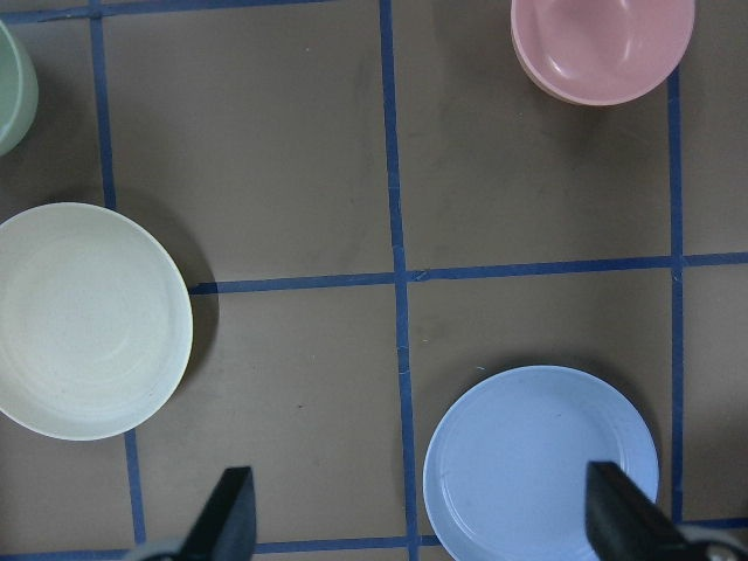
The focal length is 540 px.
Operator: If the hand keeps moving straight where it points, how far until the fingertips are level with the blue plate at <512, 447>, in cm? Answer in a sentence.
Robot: The approach depth from the fingertips to the blue plate at <512, 447> is about 30.4 cm.
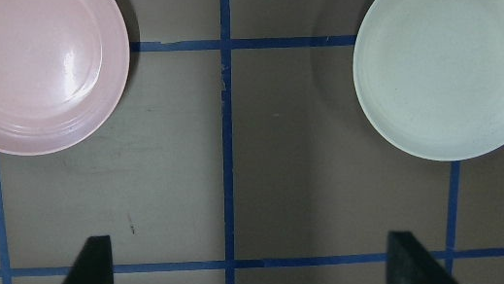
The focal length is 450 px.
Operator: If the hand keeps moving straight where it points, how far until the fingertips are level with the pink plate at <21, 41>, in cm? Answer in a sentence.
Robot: The approach depth from the fingertips to the pink plate at <21, 41> is about 28.9 cm.
